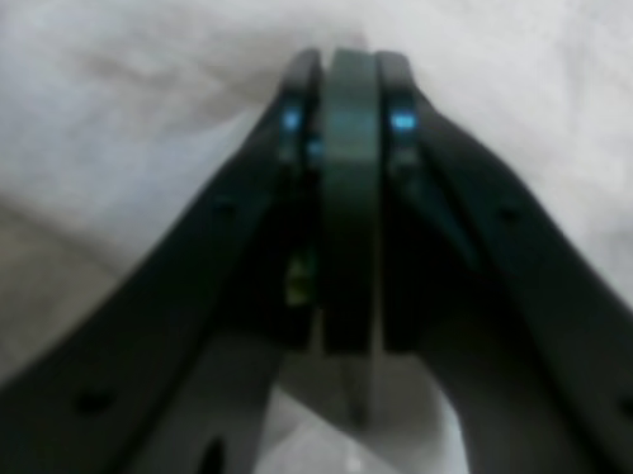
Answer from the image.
the spot at pixel (x=152, y=377) distance from viewpoint: 6.2 cm
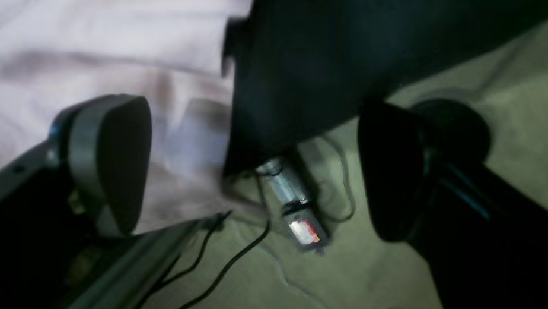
the spot at pixel (x=44, y=38) distance from viewpoint: 12.9 cm
